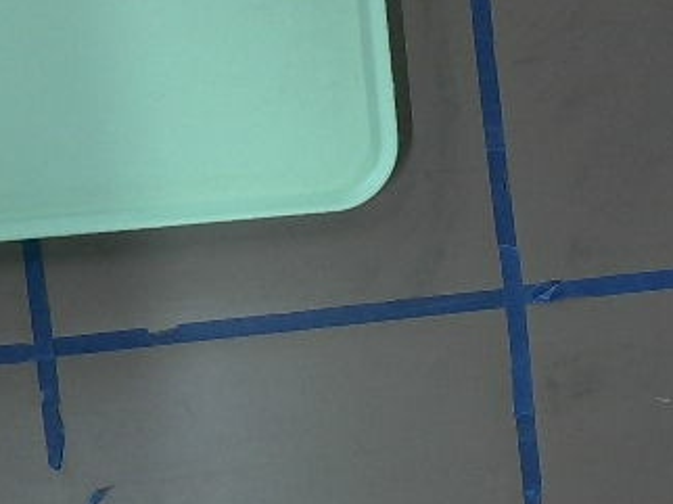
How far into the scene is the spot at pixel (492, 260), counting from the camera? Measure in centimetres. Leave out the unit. 49.7
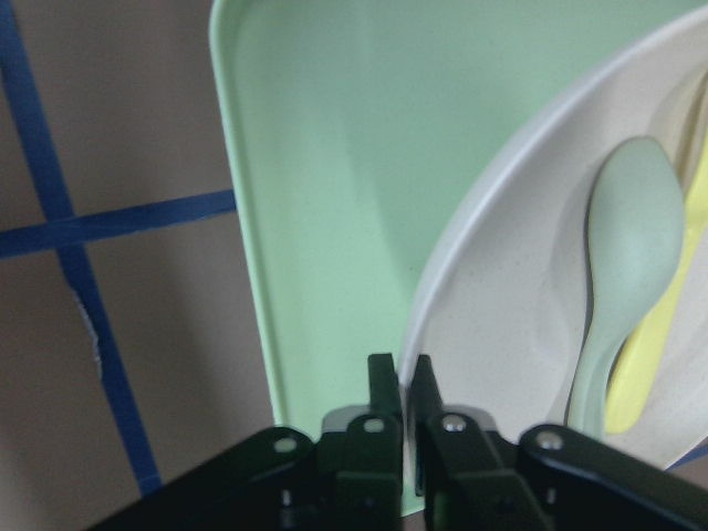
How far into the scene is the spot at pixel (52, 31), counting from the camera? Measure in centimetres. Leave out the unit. 16.9
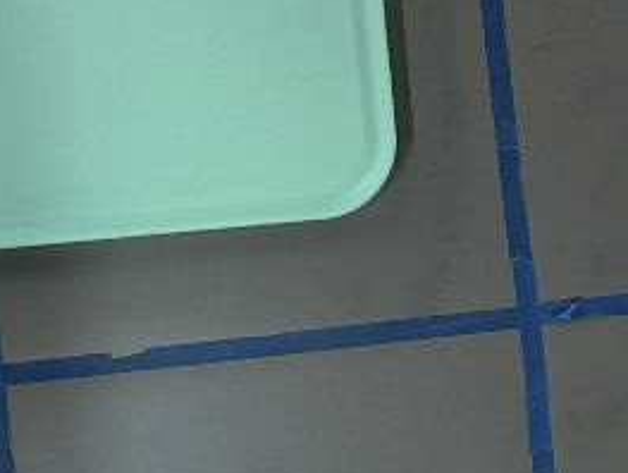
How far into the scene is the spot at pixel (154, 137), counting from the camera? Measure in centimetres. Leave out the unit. 51.2
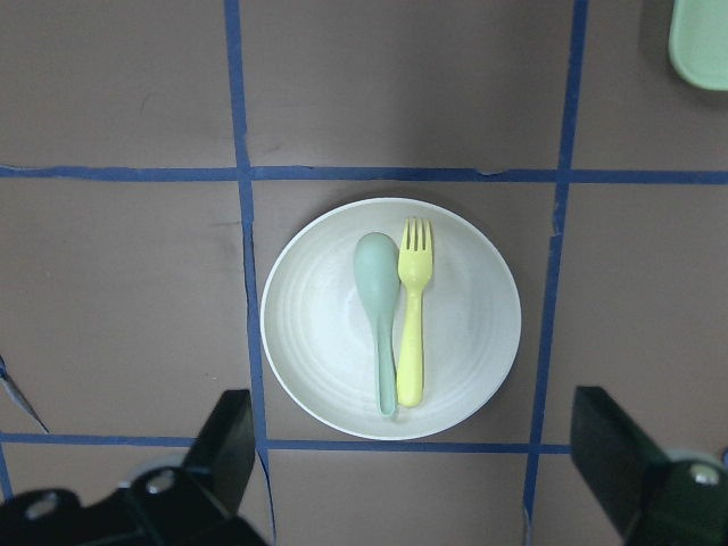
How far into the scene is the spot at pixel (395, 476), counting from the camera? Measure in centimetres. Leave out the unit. 47.2
